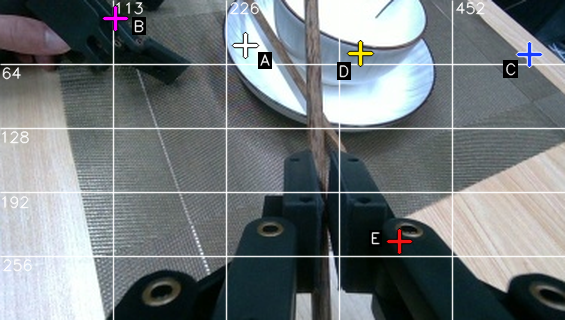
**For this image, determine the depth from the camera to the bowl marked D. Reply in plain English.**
The z-distance from the camera to the bowl marked D is 211 mm.

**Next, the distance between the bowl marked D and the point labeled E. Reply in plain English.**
The real-world distance between the bowl marked D and the point labeled E is approximately 170 mm.

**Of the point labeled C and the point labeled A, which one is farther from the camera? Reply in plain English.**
Given the point labeled A and the point labeled C, the farther one from the lens is the point labeled C.

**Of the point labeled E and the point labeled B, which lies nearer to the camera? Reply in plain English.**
The nearer to the camera, of the point labeled E and the point labeled B, is the point labeled E.

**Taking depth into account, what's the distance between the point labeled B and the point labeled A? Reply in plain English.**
The distance from the point labeled B to the point labeled A is 104 mm.

